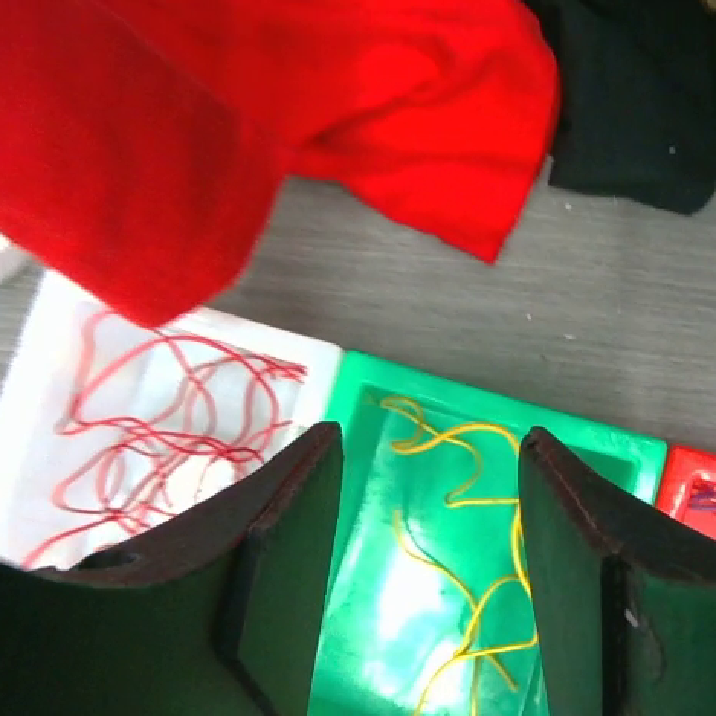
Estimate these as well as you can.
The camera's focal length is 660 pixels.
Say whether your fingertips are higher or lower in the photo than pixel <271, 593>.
Higher.
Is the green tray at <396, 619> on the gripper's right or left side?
Left.
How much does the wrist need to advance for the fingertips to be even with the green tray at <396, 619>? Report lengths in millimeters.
20 mm.
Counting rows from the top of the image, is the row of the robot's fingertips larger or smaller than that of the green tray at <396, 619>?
Smaller.
